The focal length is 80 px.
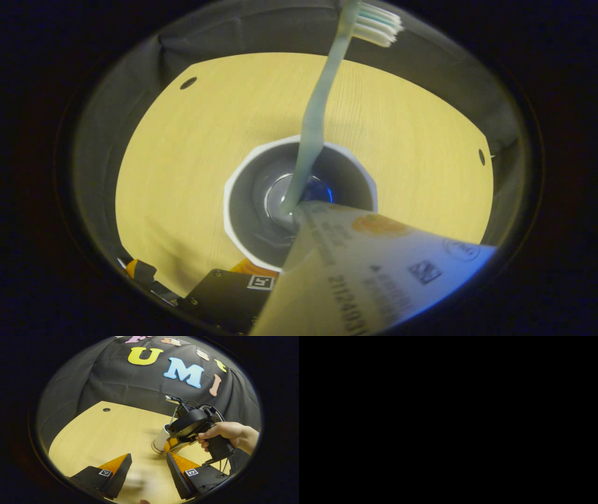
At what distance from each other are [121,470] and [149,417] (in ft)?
1.61

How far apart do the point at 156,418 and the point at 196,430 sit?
0.44 meters

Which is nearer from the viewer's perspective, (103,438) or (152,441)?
(103,438)

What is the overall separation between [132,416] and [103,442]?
11.16 inches

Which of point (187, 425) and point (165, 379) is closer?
point (187, 425)

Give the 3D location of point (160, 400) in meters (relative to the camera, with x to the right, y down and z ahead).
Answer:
(0.109, -0.260, 0.744)

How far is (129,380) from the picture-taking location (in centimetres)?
64.9

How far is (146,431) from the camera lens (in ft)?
1.33

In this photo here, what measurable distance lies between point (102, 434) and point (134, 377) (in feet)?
2.26

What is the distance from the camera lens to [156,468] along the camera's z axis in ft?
0.73

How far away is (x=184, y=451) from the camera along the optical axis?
336mm

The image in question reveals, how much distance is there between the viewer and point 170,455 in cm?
12.7

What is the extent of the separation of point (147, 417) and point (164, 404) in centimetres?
33.2

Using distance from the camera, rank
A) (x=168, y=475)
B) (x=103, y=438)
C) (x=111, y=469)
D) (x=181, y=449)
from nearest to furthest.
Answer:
1. (x=111, y=469)
2. (x=168, y=475)
3. (x=103, y=438)
4. (x=181, y=449)

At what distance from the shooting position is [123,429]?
0.36 metres

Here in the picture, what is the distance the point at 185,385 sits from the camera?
634mm

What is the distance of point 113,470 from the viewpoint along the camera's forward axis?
73mm

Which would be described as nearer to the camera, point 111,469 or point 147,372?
point 111,469

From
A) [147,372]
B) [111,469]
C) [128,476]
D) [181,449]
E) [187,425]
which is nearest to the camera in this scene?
[111,469]

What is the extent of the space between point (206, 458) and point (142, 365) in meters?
1.05

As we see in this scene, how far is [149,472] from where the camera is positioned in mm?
203

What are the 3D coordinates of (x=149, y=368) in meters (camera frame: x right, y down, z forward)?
(0.007, -0.628, 0.586)

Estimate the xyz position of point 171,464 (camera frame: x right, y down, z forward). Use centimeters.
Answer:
(3.7, 8.0, 10.2)
